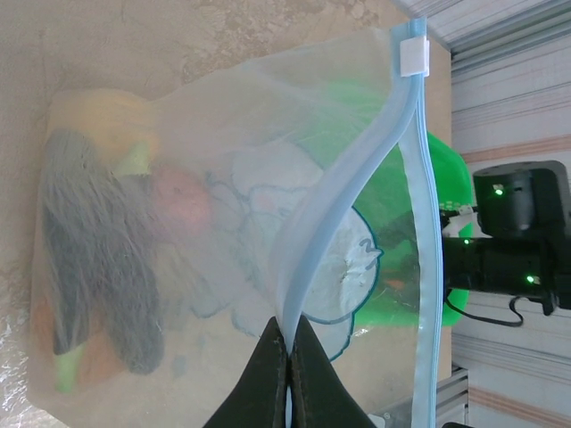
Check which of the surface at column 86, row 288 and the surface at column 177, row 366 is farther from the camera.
The surface at column 177, row 366
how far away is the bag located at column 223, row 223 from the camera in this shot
Approx. 358 millimetres
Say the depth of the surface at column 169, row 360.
Approx. 323 millimetres
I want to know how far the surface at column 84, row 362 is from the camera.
Approx. 278 millimetres
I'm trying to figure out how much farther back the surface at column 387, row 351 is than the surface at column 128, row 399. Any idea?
Approx. 268 millimetres
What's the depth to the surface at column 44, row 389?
Approx. 266 millimetres
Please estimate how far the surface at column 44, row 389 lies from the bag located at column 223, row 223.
Approx. 199 millimetres
